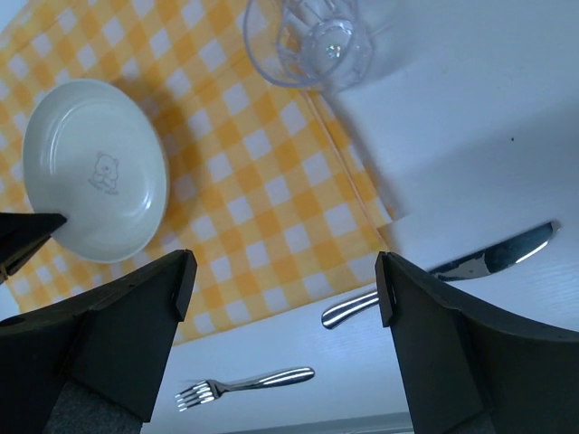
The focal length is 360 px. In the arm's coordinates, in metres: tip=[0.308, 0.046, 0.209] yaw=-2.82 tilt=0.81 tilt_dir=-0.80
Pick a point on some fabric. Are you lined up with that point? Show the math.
Fabric: at (276, 208)
Where the gripper would land, going straight down: (375, 207)
Offset right in the picture ~ -0.101 m
Offset up in the picture ~ -0.009 m
Picture right, in the arm's axes = (cos(yaw), sin(yaw)) = (cos(-2.82), sin(-2.82)) = (-0.949, -0.316)
Picture up, in the arm's axes = (-sin(yaw), cos(yaw)) = (0.316, -0.949)
Move = offset right * picture right + offset up * picture up = -0.101 * (-0.949, -0.316) + (-0.009) * (0.316, -0.949) = (0.093, 0.040) m
New position = tip + move = (0.308, 0.046) + (0.093, 0.040) = (0.401, 0.086) m
Length of the move = sqrt(0.093**2 + 0.040**2) = 0.101 m
Lined up (within 0.02 m)? 0.101 >= 0.02, so no
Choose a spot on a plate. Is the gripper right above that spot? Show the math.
Plate: at (95, 162)
Where the gripper would land, going straight down: (375, 207)
Offset right in the picture ~ -0.316 m
Offset up in the picture ~ 0.037 m
Picture right, in the arm's axes = (cos(yaw), sin(yaw)) = (cos(-2.82), sin(-2.82)) = (-0.949, -0.316)
Picture up, in the arm's axes = (-sin(yaw), cos(yaw)) = (0.316, -0.949)
Move = offset right * picture right + offset up * picture up = -0.316 * (-0.949, -0.316) + 0.037 * (0.316, -0.949) = (0.312, 0.065) m
New position = tip + move = (0.308, 0.046) + (0.312, 0.065) = (0.620, 0.111) m
Length of the move = sqrt(0.312**2 + 0.065**2) = 0.319 m
Lined up (within 0.02 m)? 0.319 >= 0.02, so no
